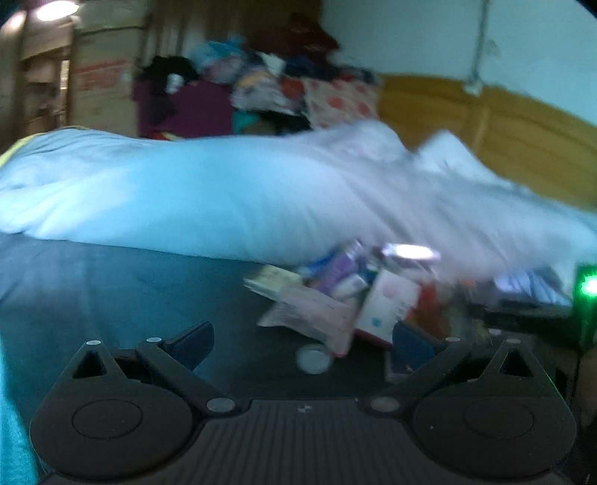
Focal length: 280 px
closest to cam between point (512, 153) and point (290, 60)? Answer: Of the two, point (512, 153) and point (290, 60), the one nearest the camera is point (512, 153).
closest to cam between point (278, 18) and point (203, 48)? Answer: Of the two, point (278, 18) and point (203, 48), the one nearest the camera is point (203, 48).
closest to cam between point (491, 47) and point (298, 191)? Answer: Of the two, point (491, 47) and point (298, 191), the one nearest the camera is point (298, 191).
Less than 2 m between the lens and point (350, 57)? Write 1 for yes and 0 for no. Answer: 1
Calculate the distance from point (290, 60) to point (203, 48). Give it in m. Answer: Measured in 3D, the distance from point (290, 60) to point (203, 48) is 0.58 m.
How distant is point (491, 47) from point (278, 18), in m? Answer: Taking depth into account, point (278, 18) and point (491, 47) are 1.59 m apart.
